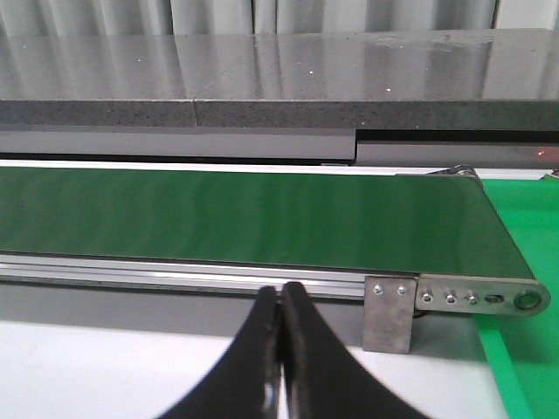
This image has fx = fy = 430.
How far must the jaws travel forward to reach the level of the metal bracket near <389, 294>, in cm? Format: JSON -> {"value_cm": 15.2}
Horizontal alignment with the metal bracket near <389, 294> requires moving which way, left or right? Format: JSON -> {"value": "right"}
